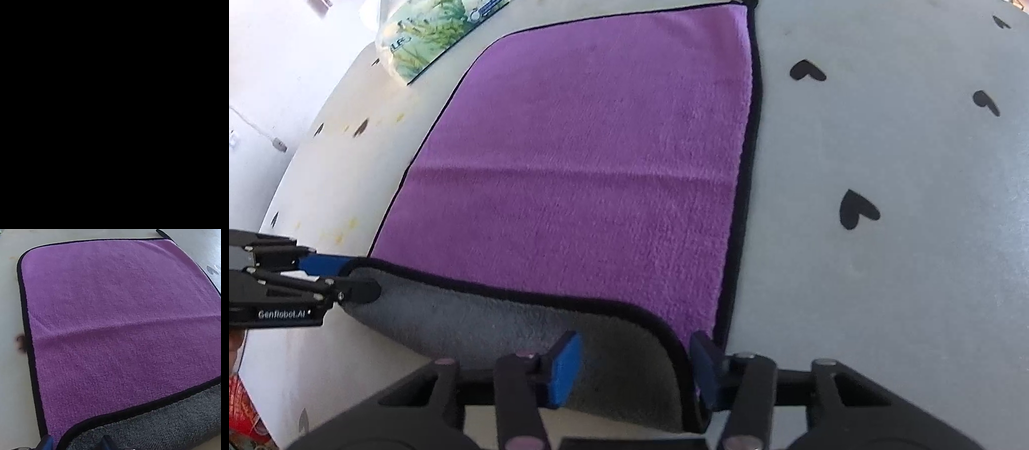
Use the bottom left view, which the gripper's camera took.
<question>How far away does the spot at pixel (x=200, y=231) sit from the point where this was shot?</question>
<answer>Roughly 469 millimeters from the viewpoint.</answer>
<question>Camera distance of the purple towel at (x=129, y=320)?</question>
<answer>About 236 millimeters from the camera.</answer>
<question>Is the spot at pixel (x=150, y=320) farther from the camera than the spot at pixel (x=208, y=295)?</question>
<answer>Nope.</answer>
<question>If I'm looking through this camera, how far away is the spot at pixel (x=15, y=321)?</question>
<answer>Its depth is about 217 millimeters.</answer>
<question>How far off is the spot at pixel (x=217, y=260) from whoever took this picture?</question>
<answer>That's 388 millimeters.</answer>
<question>Depth estimate for the spot at pixel (x=214, y=397), please.</question>
<answer>Depth: 192 millimeters.</answer>
<question>how far away is the spot at pixel (x=214, y=397) from the purple towel at (x=129, y=320)</question>
<answer>I get 122 millimeters.</answer>
